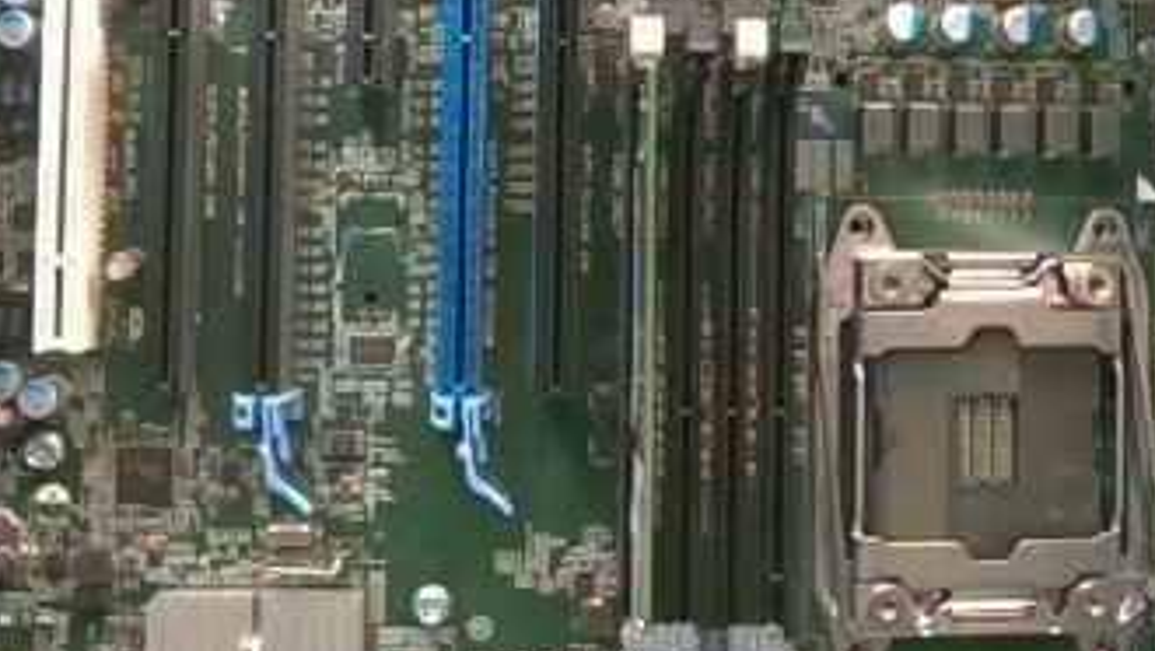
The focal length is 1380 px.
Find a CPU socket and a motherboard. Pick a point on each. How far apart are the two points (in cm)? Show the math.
CPU socket: at (988, 474), depth ≈ 30.4 cm
Motherboard: at (554, 246), depth ≈ 29.7 cm
Offset in the image plane ≈ 10.8 cm
Depth offset = 30.4 − 29.7 = 0.7 cm
Total distance = √(offset in the image plane² + depth offset²) = √(10.8² + 0.7²) = 10.8 cm
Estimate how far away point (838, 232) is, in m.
0.306
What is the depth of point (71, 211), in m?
0.280
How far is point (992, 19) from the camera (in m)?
0.311
